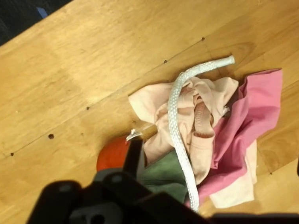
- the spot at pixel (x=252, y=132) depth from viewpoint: 46.4 centimetres.
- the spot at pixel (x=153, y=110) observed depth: 46.4 centimetres.
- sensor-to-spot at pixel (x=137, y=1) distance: 41.7 centimetres.
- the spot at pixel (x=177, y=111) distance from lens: 43.2 centimetres.
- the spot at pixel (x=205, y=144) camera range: 40.9 centimetres.
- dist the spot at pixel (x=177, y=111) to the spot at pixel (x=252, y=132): 13.4 centimetres.
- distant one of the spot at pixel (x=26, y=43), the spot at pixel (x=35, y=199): The spot at pixel (x=35, y=199).
